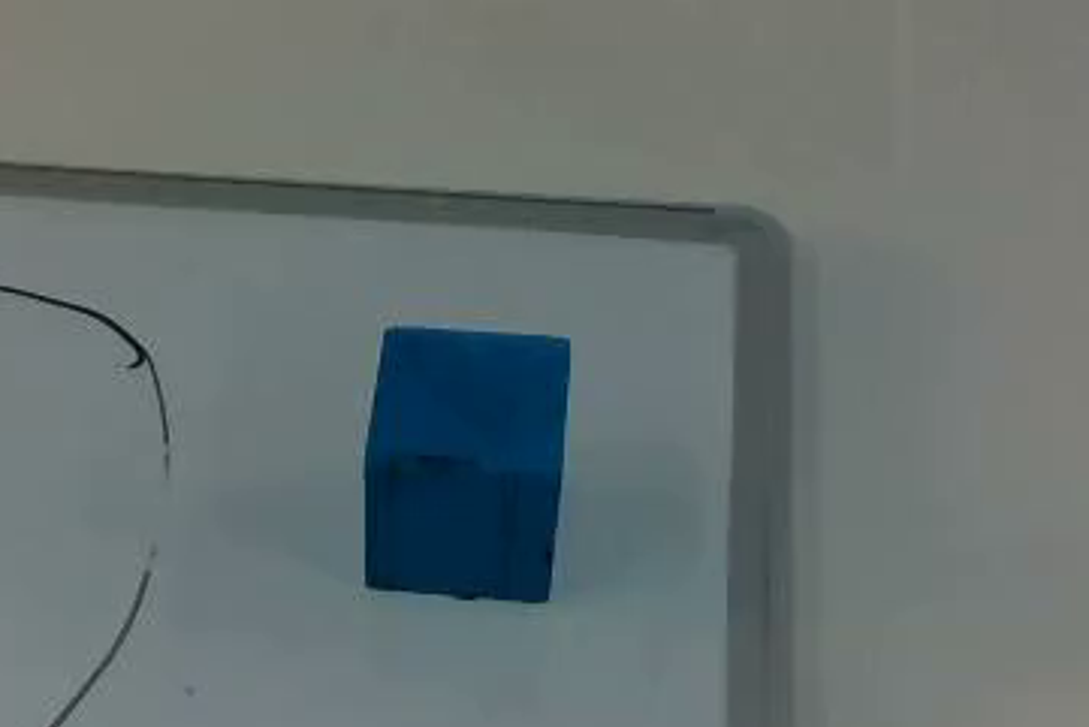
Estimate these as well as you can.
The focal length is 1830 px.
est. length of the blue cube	0.068 metres
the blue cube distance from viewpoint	0.457 metres
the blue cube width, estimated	0.047 metres
